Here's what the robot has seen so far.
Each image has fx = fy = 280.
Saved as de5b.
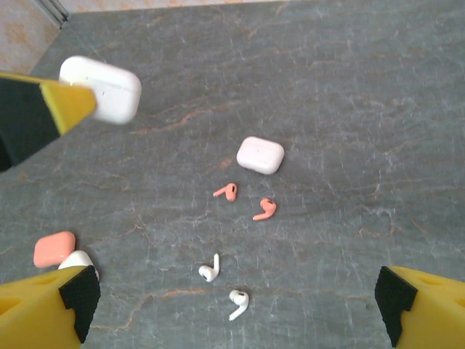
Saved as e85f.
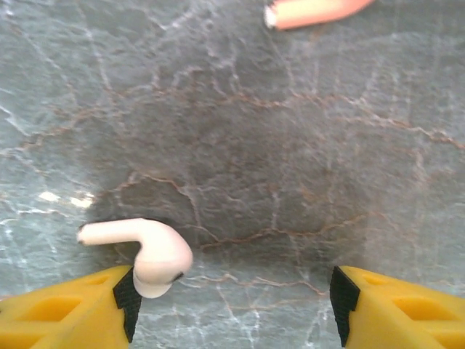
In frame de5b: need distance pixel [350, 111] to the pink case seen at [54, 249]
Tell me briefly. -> About 450 millimeters, straight-line.
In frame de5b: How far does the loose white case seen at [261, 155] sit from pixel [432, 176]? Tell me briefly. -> Around 198 millimeters, point to point.
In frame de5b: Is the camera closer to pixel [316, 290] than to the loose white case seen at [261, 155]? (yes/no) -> yes
